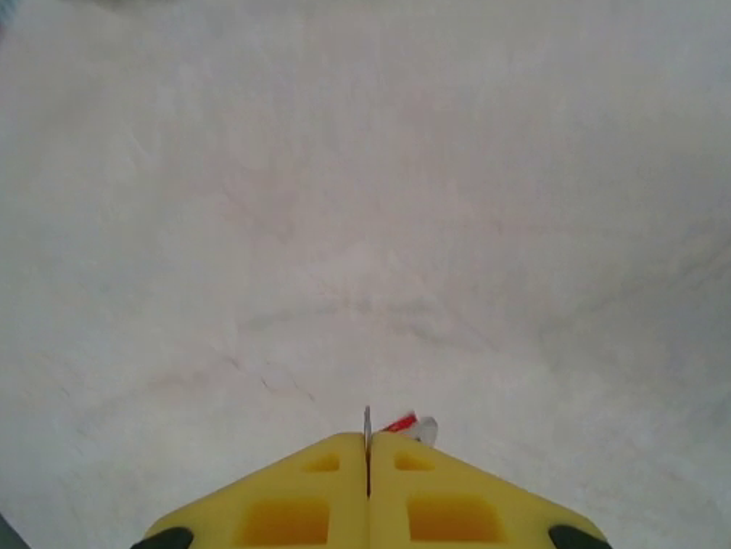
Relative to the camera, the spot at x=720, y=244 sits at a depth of 20.1 cm.
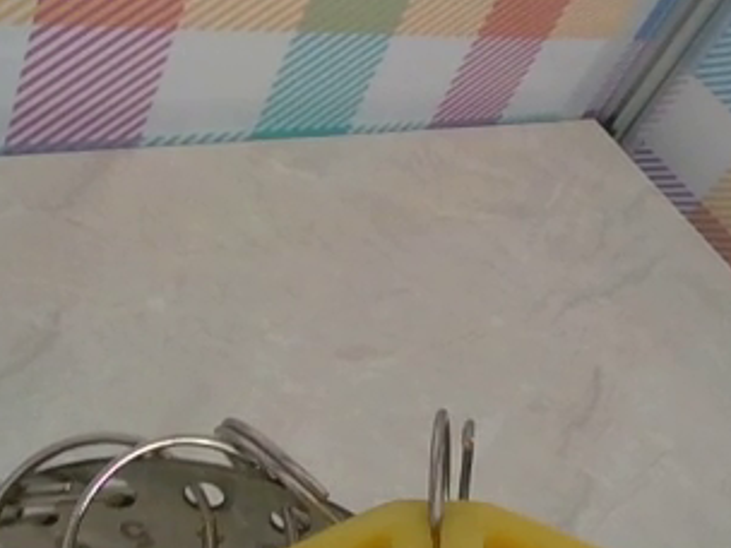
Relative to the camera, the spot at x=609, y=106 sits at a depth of 93.2 cm.
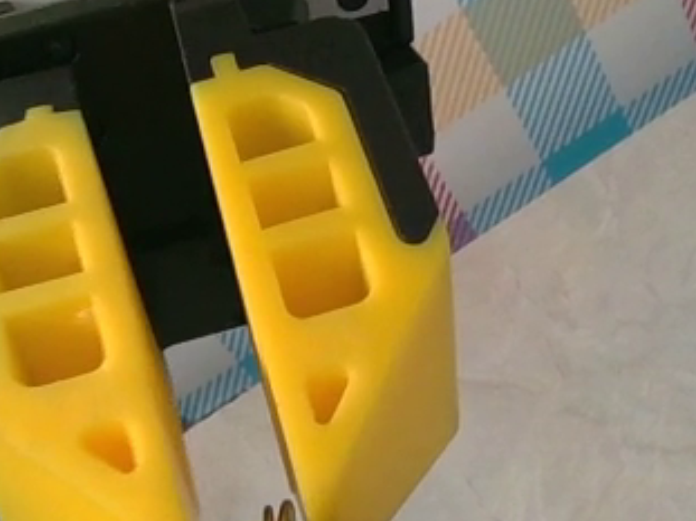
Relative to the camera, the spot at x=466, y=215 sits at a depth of 85.3 cm.
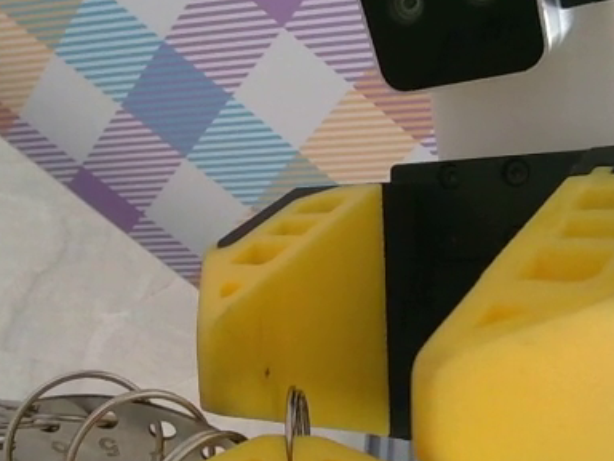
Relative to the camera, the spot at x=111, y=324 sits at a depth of 54.0 cm.
